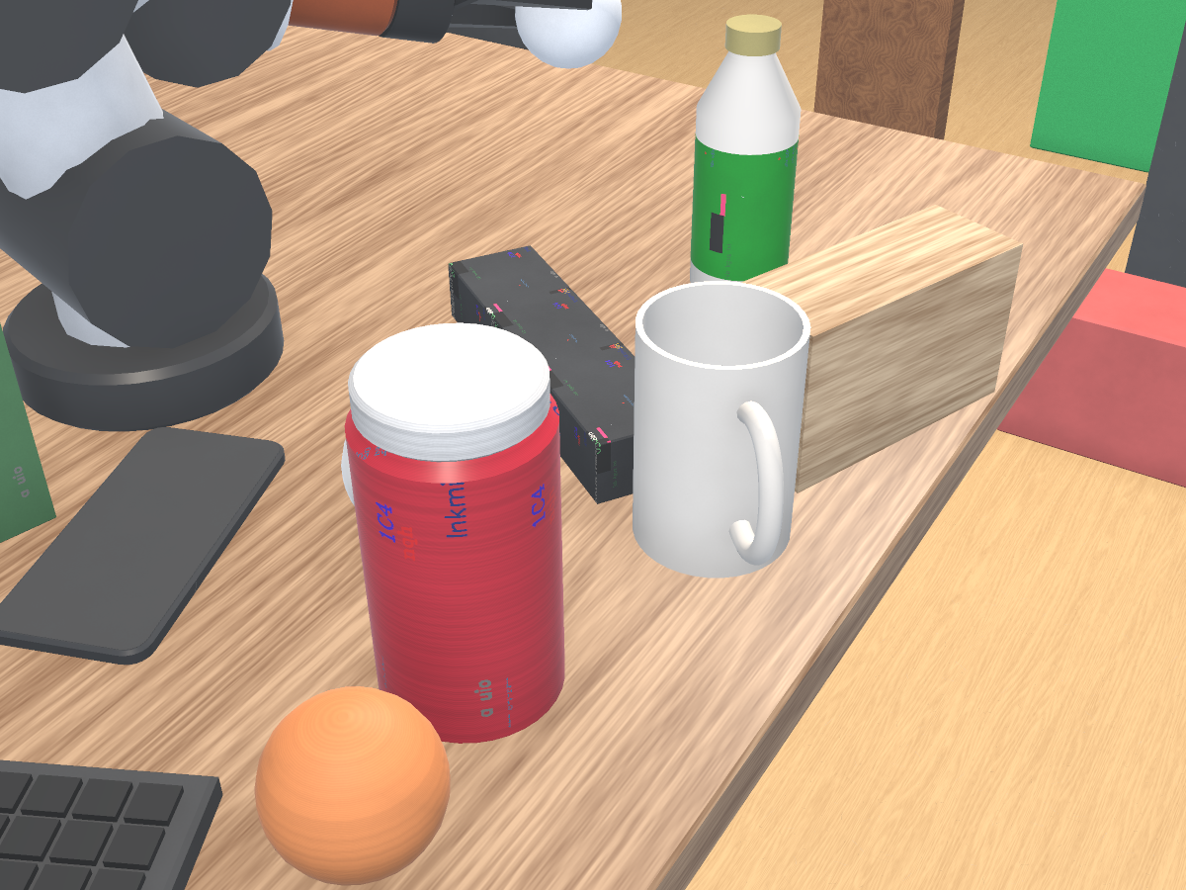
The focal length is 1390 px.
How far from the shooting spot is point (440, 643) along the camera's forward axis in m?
0.504

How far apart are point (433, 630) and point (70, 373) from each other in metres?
0.302

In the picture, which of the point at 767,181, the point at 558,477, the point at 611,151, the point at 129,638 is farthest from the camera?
the point at 611,151

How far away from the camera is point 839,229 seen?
899mm

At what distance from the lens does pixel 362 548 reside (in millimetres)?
507

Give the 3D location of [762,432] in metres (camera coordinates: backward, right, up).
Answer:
(-0.551, 0.067, 0.005)

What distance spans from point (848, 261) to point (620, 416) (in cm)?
13.6

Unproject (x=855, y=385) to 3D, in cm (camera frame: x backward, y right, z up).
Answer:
(-65.8, 12.4, 2.8)

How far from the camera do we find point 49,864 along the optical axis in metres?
0.475

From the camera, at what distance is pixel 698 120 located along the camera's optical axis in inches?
30.71

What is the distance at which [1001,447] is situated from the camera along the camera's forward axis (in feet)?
6.468

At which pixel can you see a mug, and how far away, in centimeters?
(717, 425), 57.3 centimeters

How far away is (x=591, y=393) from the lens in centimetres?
68.0

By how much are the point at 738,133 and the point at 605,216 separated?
0.173m

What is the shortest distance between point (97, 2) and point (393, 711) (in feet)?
1.132

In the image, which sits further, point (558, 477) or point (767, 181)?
point (767, 181)

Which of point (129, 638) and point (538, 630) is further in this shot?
point (129, 638)

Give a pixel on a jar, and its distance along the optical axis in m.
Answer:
(461, 525), 0.472 m

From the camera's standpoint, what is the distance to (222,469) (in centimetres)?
67.5
